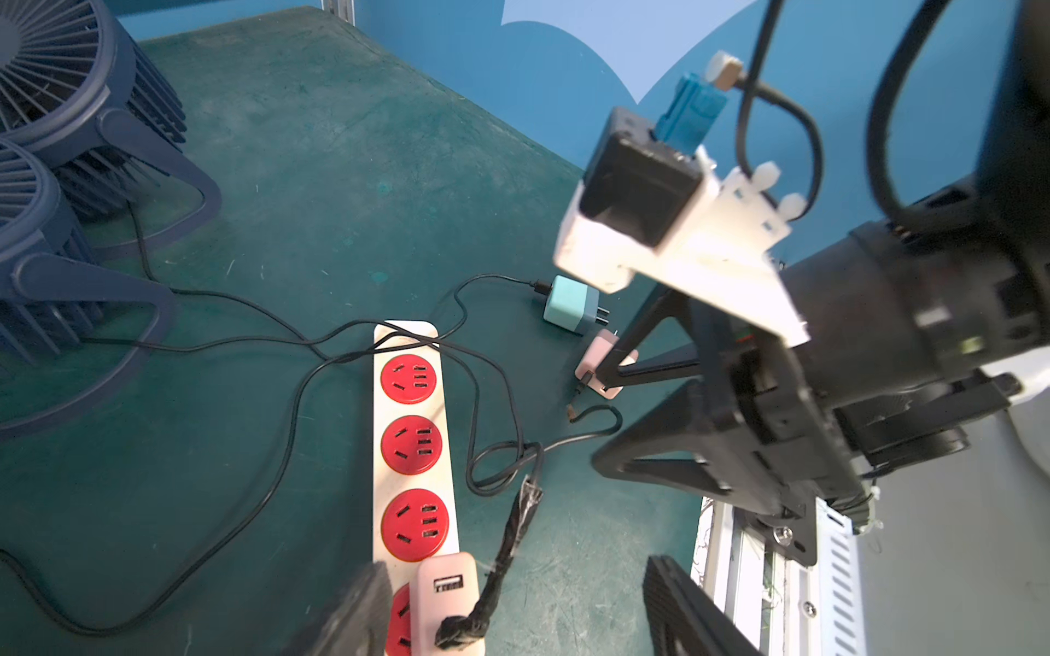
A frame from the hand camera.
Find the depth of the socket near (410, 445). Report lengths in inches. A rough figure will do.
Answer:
9 inches.
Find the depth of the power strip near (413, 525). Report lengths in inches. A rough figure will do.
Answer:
8 inches.
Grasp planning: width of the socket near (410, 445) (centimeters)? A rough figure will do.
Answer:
4 centimeters.
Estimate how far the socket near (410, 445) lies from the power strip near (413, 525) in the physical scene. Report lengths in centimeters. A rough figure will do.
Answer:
4 centimeters.
